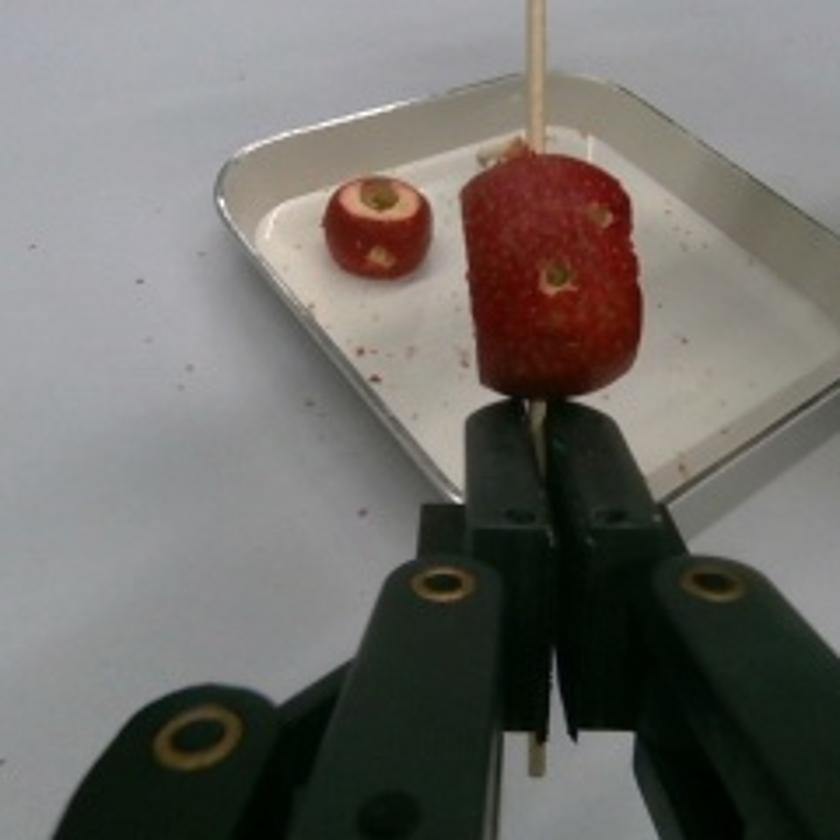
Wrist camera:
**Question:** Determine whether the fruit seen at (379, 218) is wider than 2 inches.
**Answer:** nope

